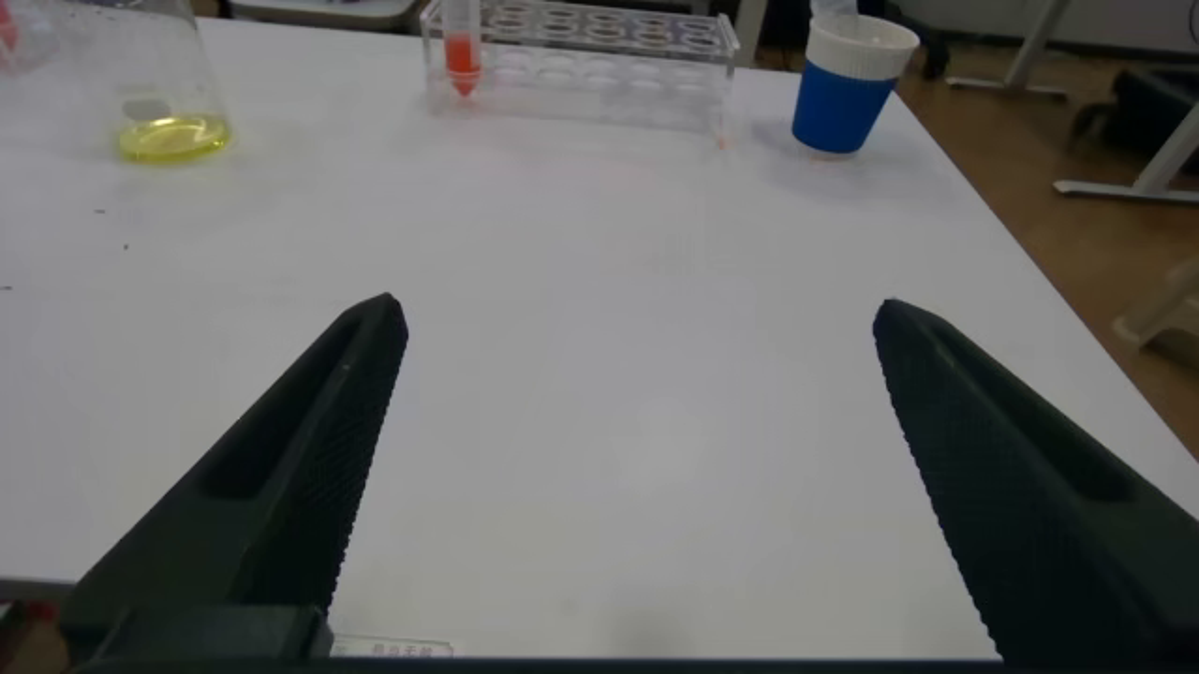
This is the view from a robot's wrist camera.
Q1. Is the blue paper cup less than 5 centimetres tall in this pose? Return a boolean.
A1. False

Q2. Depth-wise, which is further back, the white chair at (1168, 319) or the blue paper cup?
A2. The white chair.

